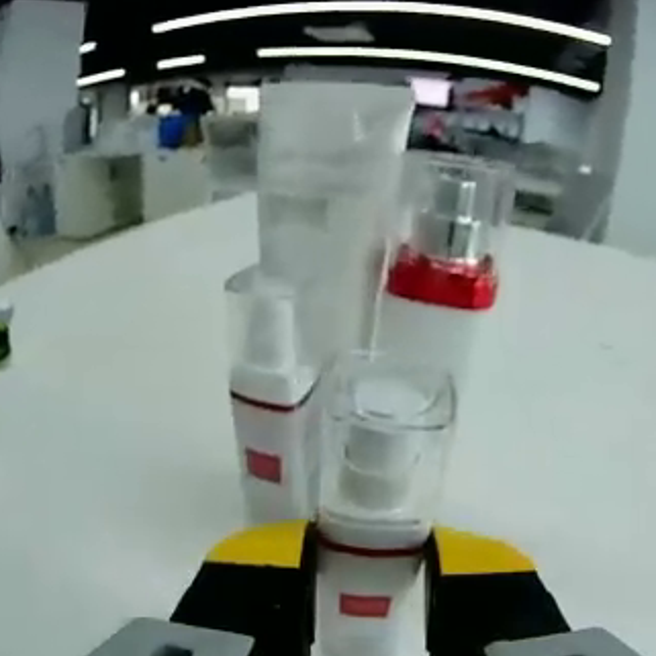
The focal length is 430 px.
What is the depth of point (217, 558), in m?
0.079
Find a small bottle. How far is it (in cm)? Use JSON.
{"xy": [389, 424], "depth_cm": 8.3}
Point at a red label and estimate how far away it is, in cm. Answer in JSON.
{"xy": [375, 607], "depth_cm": 10.4}
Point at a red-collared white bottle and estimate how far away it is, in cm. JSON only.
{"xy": [456, 199], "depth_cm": 13.5}
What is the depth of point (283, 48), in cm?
417.1
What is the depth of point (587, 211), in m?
1.743
